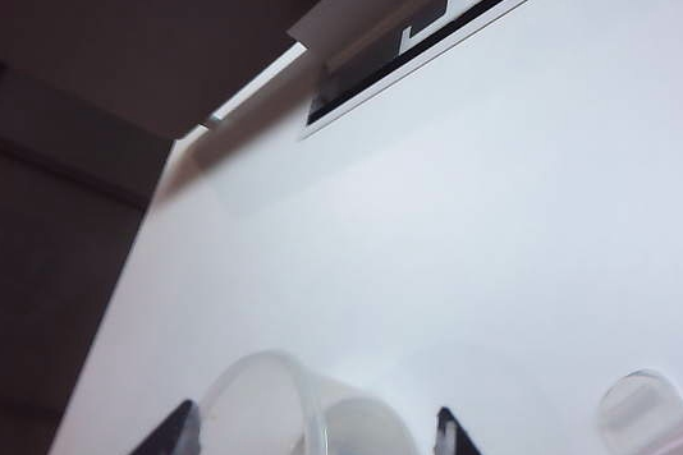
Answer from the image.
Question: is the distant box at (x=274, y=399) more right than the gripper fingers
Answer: no

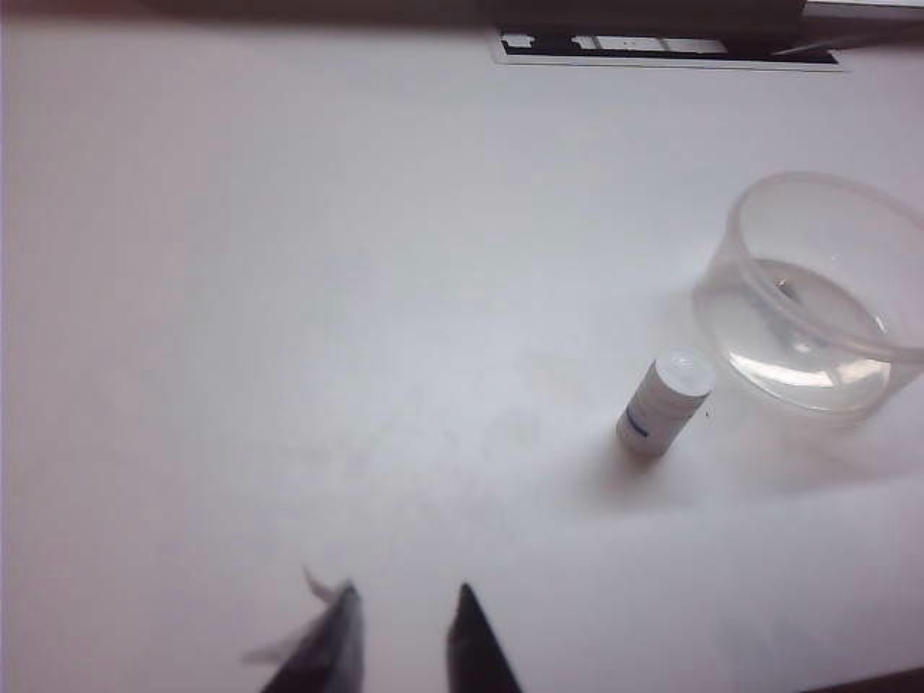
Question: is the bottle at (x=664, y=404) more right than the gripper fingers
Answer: yes

